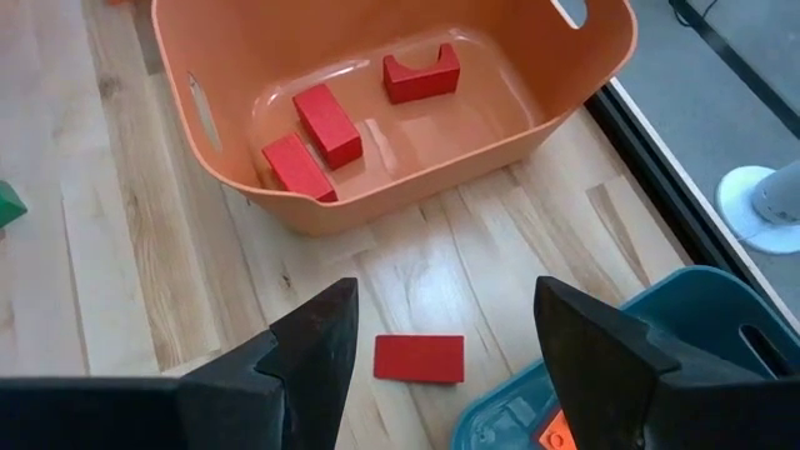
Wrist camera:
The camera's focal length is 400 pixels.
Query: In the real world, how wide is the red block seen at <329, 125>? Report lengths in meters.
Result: 0.03 meters
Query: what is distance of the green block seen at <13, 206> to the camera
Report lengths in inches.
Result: 12 inches
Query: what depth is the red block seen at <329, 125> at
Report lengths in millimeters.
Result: 316 millimeters
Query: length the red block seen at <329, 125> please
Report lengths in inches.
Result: 3 inches
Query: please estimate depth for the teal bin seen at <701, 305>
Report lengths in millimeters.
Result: 255 millimeters
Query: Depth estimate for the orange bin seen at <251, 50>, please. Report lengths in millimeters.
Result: 328 millimeters
